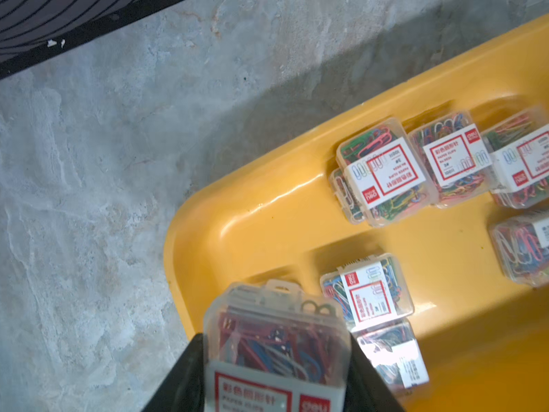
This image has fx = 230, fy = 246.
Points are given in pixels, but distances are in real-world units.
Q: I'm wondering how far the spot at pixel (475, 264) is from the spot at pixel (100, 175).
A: Around 39.1 centimeters
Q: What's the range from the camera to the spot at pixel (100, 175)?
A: Around 25.2 centimeters
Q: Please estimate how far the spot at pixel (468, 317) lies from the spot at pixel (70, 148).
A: Around 44.5 centimeters
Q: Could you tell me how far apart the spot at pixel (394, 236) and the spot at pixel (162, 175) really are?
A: Around 24.4 centimeters
